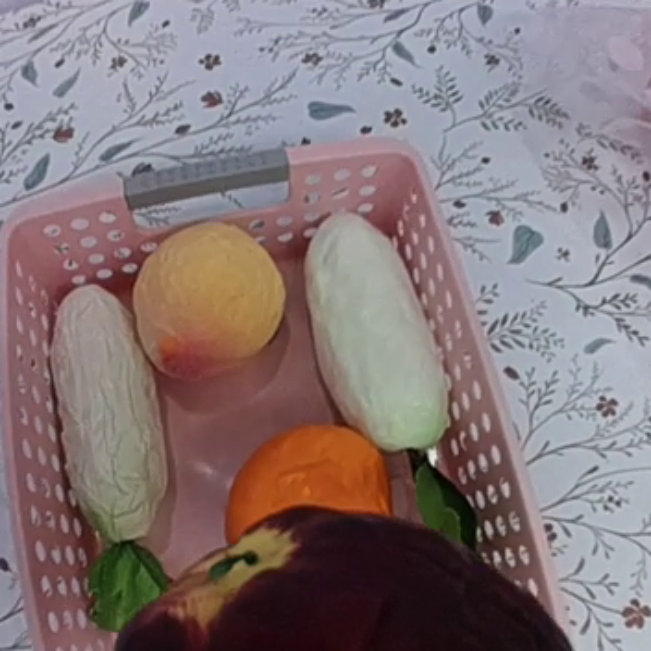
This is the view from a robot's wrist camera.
Q1. which way must the yellow fruit seen at [211, 296] travel sideways to end up centred in the photo? Return JSON.
A1. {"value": "right"}

Q2. Horizontally, relative to the yellow fruit seen at [211, 296], is the dark red apple left or right in the picture? Return JSON.
A2. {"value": "right"}

Q3. Which way does the dark red apple need to move relative to the camera to reach the yellow fruit seen at [211, 296], farther or closer? Return JSON.
A3. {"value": "farther"}

Q4. Is the width of the yellow fruit seen at [211, 296] shorter than 20 centimeters? Return JSON.
A4. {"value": true}

